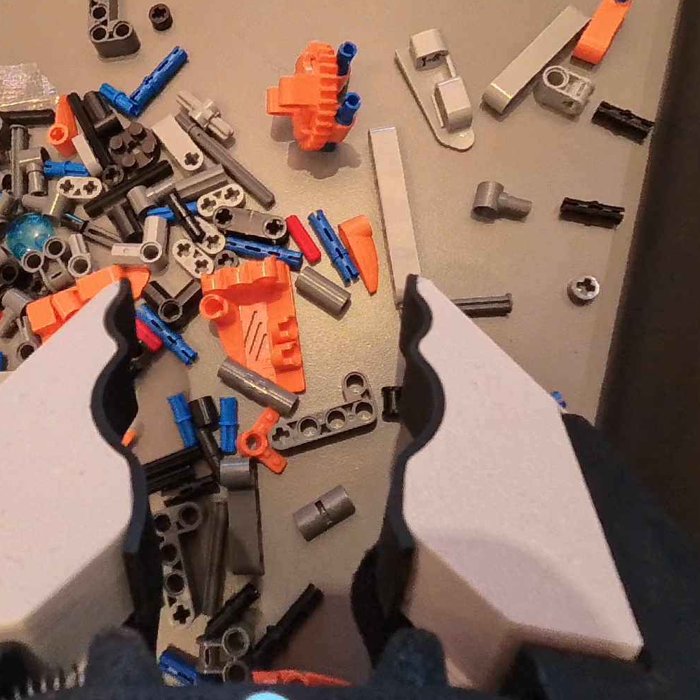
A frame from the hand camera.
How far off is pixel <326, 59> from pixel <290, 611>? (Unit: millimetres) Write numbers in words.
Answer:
one hundred fifty-one millimetres
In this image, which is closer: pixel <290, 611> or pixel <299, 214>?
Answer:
pixel <290, 611>
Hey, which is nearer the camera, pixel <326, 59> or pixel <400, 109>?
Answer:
pixel <326, 59>
